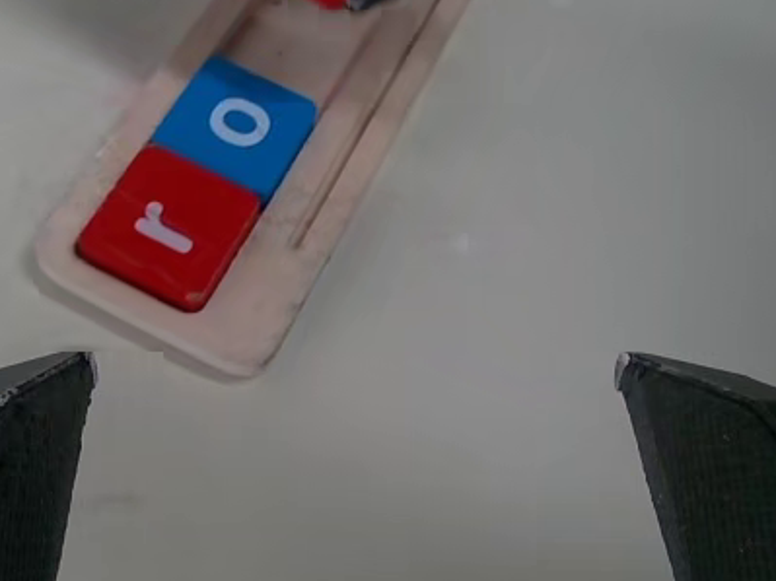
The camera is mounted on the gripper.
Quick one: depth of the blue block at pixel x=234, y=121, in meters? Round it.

0.19 m.

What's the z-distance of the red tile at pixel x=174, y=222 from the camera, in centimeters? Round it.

18 cm.

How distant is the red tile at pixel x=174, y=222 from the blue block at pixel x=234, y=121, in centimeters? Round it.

3 cm.

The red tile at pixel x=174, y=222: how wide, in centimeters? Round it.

3 cm.

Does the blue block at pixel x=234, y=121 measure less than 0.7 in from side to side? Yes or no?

No.

